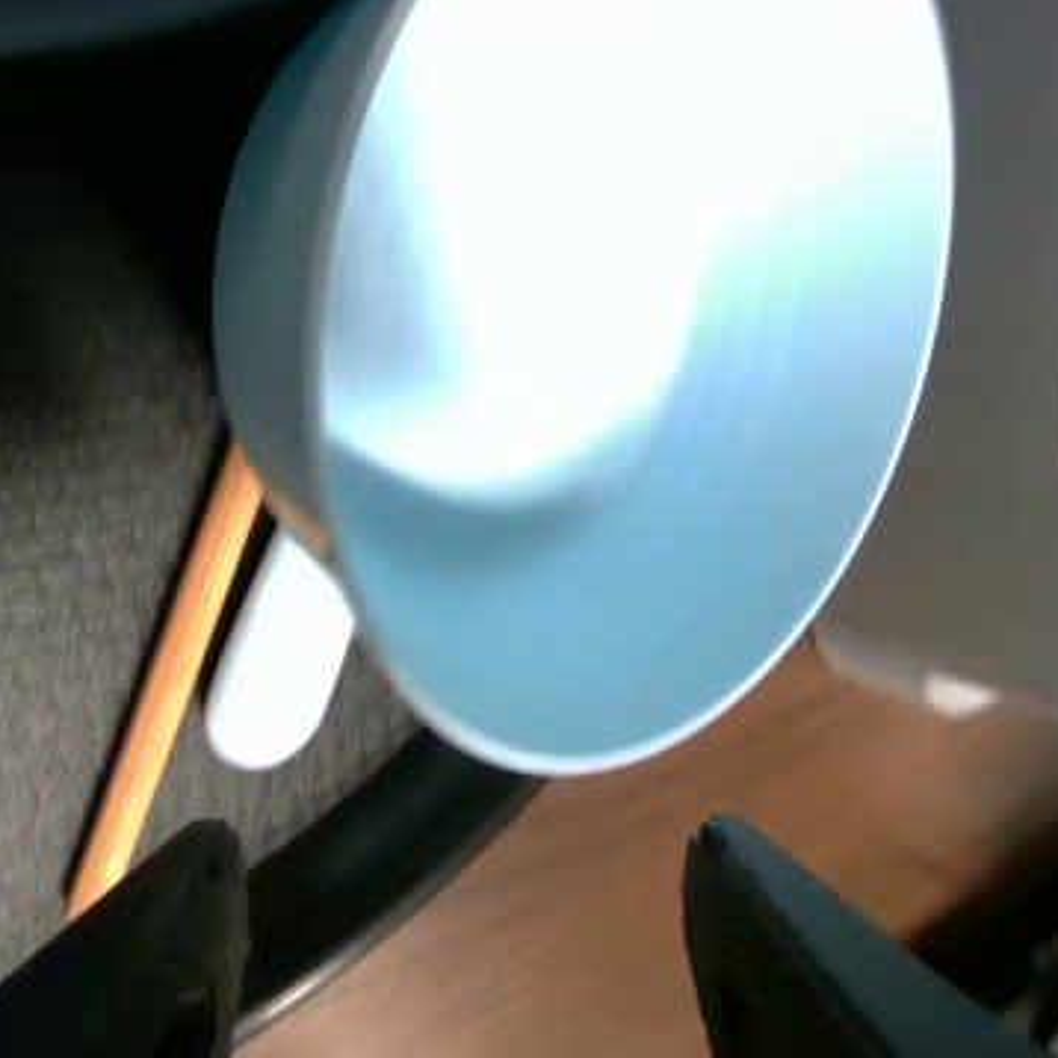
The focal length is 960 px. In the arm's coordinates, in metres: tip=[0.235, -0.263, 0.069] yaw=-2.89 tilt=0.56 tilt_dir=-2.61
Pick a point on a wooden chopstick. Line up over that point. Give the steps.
Wooden chopstick: pixel (229, 521)
Where the gripper would land: (235, 626)
Gap right in the picture ≈ 0.000 m
Gap up in the picture ≈ 0.017 m
Picture right, in the arm's axes = (cos(yaw), sin(yaw)) = (cos(-2.89), sin(-2.89)) = (-0.969, -0.249)
Picture up, in the arm's axes = (-sin(yaw), cos(yaw)) = (0.249, -0.969)
Move = gap right × picture right + gap up × picture up = 0.000 × (-0.969, -0.249) + 0.017 × (0.249, -0.969) = (0.004, -0.016) m
Goal = tip + move = (0.235, -0.263) + (0.004, -0.016) = (0.239, -0.279) m
Length of the move = √(0.004² + (-0.016)²) = 0.016 m
Lined up to begin with (within 0.02 m)? 0.016 < 0.02, so yes
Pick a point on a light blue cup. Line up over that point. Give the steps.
Light blue cup: pixel (583, 243)
Where the gripper would land: (235, 626)
Gap right in the picture ≈ 0.063 m
Gap up in the picture ≈ 0.058 m
Picture right, in the arm's axes = (cos(yaw), sin(yaw)) = (cos(-2.89), sin(-2.89)) = (-0.969, -0.249)
Picture up, in the arm's axes = (-sin(yaw), cos(yaw)) = (0.249, -0.969)
Move = gap right × picture right + gap up × picture up = 0.063 × (-0.969, -0.249) + 0.058 × (0.249, -0.969) = (-0.047, -0.072) m
Goal = tip + move = (0.235, -0.263) + (-0.047, -0.072) = (0.188, -0.335) m
Length of the move = √((-0.047)² + (-0.072)²) = 0.086 m
Lined up to begin with (within 0.02 m)? 0.086 ≥ 0.02, so no
